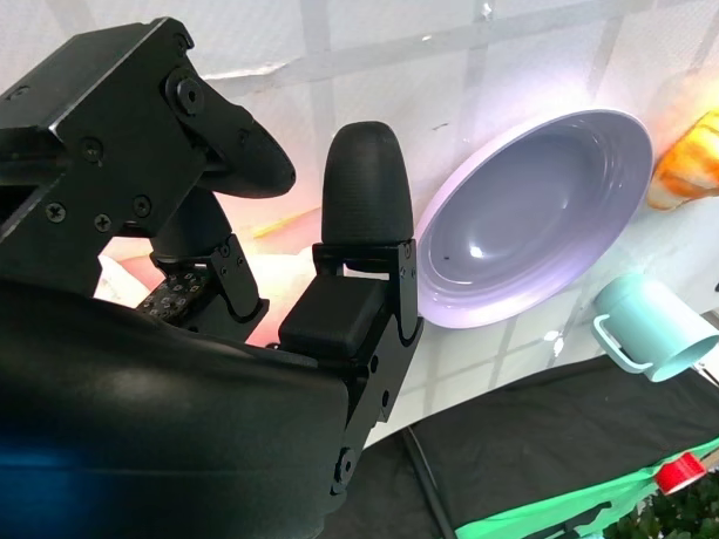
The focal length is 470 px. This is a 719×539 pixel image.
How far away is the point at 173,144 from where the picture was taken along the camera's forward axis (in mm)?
84

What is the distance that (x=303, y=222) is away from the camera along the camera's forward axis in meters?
0.280

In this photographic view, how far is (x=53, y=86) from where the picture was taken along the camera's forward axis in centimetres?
7.5

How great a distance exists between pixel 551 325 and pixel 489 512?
0.418 metres

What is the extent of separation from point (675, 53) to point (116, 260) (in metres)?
0.371

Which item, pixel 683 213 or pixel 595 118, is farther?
pixel 683 213

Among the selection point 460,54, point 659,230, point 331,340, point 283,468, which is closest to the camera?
point 283,468

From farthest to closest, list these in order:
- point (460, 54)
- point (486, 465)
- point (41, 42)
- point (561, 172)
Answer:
point (486, 465) > point (561, 172) > point (460, 54) > point (41, 42)

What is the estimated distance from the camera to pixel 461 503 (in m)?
0.757

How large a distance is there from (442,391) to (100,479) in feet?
1.661

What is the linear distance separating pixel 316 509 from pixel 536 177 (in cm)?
30.4

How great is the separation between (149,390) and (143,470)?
11mm

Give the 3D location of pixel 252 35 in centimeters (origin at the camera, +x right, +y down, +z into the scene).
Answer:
(-4.6, -10.1, 19.9)

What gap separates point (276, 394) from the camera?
7.6 cm

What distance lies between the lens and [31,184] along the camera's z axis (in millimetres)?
67

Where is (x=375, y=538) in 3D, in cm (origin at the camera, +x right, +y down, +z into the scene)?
(2.5, 40.5, 68.5)

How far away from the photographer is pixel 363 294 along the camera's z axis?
12.3 centimetres

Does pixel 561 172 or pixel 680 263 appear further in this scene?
pixel 680 263

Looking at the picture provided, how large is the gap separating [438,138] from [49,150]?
0.781 ft

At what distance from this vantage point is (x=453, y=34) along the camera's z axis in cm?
23.6

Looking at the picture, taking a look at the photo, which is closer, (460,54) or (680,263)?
(460,54)

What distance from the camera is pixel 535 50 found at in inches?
10.34

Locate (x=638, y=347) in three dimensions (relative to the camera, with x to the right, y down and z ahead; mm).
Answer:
(271, 76, 444)
